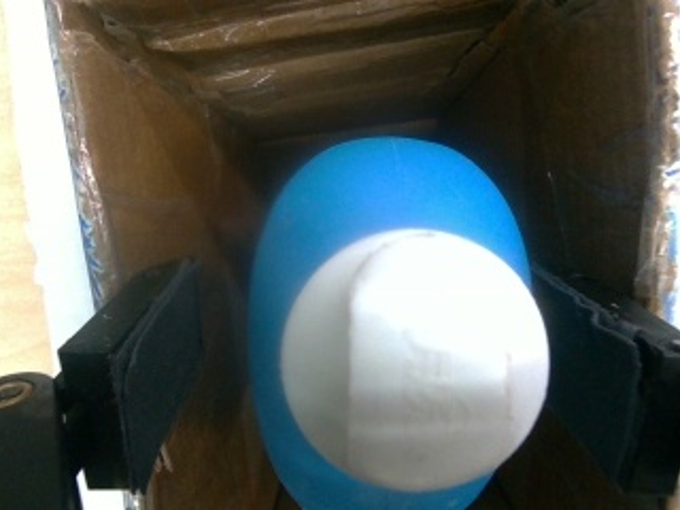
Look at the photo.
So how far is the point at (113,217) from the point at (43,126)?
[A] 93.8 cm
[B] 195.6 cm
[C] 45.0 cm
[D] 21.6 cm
[D] 21.6 cm
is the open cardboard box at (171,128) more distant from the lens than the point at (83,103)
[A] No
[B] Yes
[B] Yes
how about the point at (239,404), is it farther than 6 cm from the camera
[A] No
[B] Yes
[B] Yes
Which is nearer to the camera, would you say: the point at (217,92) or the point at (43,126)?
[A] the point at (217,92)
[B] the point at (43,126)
[A] the point at (217,92)
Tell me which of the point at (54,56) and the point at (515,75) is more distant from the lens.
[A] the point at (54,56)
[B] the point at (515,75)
[B] the point at (515,75)
